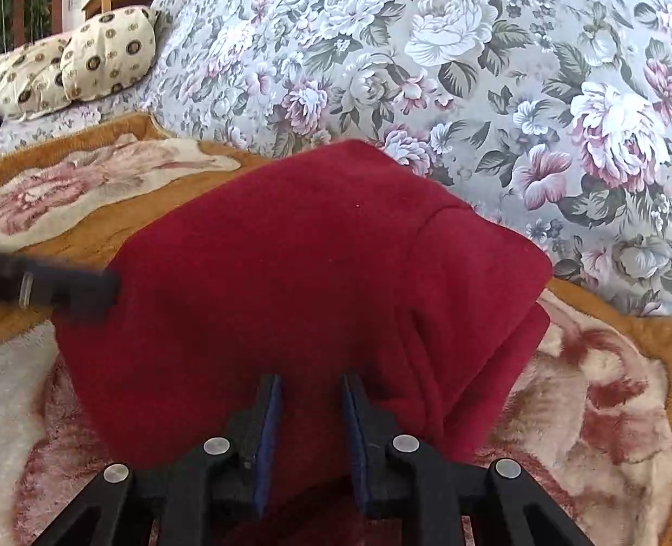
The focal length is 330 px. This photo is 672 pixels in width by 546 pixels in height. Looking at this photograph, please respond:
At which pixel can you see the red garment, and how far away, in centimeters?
(304, 283), 12.9 centimeters

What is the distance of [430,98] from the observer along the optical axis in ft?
1.059

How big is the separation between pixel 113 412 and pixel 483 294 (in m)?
0.160

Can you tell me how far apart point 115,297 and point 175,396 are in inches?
2.07

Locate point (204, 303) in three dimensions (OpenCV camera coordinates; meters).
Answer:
(-0.051, 0.011, 0.121)

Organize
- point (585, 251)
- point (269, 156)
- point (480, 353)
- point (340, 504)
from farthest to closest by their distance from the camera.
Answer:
1. point (269, 156)
2. point (585, 251)
3. point (480, 353)
4. point (340, 504)

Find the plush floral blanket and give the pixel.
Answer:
(628, 402)

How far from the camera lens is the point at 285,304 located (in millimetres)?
124

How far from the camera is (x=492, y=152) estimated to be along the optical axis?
297mm

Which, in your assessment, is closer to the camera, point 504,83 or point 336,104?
point 504,83

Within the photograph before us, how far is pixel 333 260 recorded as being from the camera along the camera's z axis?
5.30 inches

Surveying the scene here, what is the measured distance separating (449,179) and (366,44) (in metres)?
0.212

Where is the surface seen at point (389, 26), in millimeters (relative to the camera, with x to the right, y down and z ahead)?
(75, -317, 339)

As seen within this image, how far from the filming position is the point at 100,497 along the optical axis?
47 millimetres

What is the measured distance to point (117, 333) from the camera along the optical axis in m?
0.115

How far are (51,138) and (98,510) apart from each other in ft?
2.412

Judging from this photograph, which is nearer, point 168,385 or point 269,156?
point 168,385

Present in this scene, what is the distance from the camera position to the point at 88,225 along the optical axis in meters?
0.265

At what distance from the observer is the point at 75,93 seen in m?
0.472

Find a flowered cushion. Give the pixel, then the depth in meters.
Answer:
(520, 51), 0.266 meters
